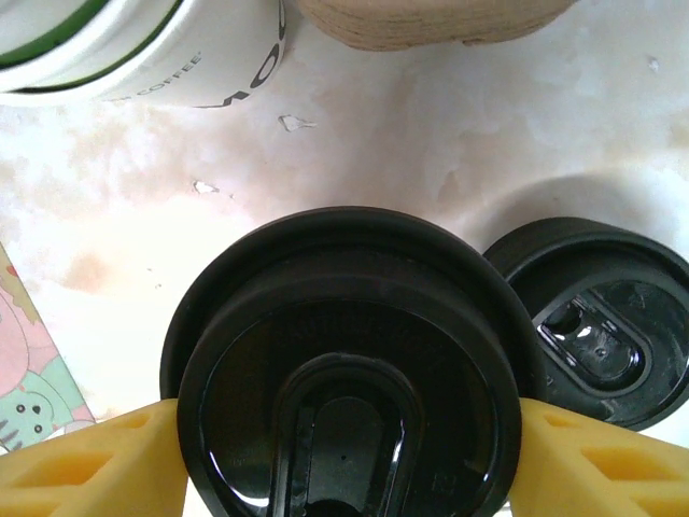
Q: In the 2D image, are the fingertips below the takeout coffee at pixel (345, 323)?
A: yes
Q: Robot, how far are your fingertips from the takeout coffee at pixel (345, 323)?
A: 28 millimetres
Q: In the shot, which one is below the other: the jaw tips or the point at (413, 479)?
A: the point at (413, 479)
